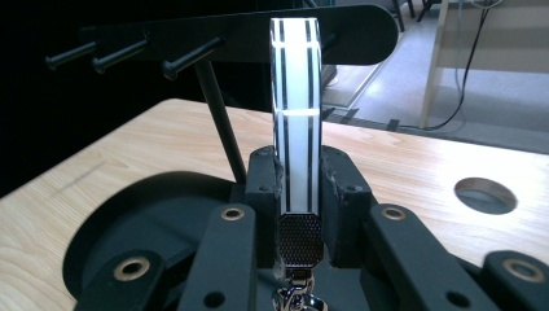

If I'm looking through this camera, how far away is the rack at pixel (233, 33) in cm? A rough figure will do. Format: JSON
{"result_cm": 15}
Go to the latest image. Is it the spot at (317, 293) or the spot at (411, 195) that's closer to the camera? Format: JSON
{"result": "spot at (317, 293)"}
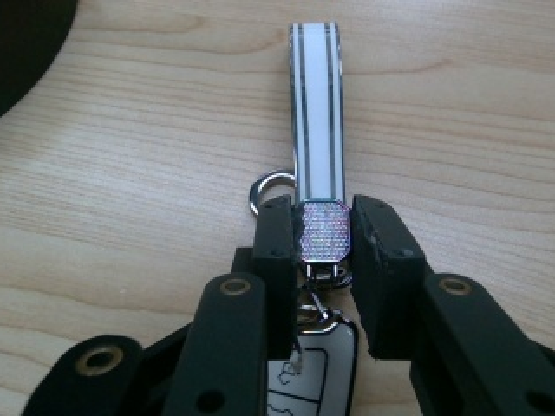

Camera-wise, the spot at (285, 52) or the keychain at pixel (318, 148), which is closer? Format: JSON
{"result": "keychain at pixel (318, 148)"}
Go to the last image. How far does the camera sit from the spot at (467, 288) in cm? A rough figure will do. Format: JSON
{"result_cm": 7}
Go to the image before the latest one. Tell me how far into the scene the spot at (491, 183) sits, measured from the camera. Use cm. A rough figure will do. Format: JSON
{"result_cm": 28}
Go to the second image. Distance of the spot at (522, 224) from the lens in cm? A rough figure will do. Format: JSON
{"result_cm": 13}
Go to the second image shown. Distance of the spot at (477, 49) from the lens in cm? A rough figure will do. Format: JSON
{"result_cm": 15}
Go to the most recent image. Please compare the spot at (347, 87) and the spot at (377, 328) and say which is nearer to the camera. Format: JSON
{"result": "spot at (377, 328)"}
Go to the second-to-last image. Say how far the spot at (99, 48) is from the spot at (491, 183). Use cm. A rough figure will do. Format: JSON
{"result_cm": 38}
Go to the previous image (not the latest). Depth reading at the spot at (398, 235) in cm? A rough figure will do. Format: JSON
{"result_cm": 6}
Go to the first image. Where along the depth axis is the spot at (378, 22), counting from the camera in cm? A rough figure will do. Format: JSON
{"result_cm": 12}
